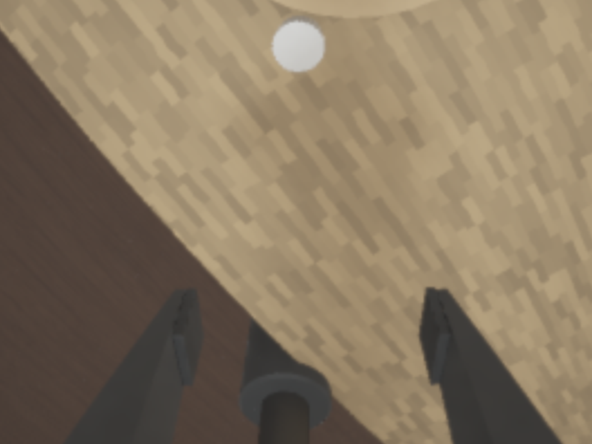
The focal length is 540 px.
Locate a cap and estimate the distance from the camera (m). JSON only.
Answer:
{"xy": [299, 43], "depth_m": 0.321}

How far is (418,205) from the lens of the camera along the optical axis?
1.338 feet

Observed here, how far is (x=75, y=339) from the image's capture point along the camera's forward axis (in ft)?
4.366

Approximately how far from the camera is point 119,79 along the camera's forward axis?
365 mm

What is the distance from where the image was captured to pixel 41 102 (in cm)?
101.0

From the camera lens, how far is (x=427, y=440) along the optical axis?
1.812ft
